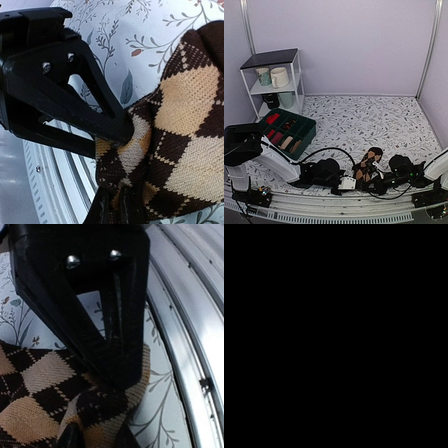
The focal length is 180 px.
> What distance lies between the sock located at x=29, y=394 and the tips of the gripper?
5.0 centimeters
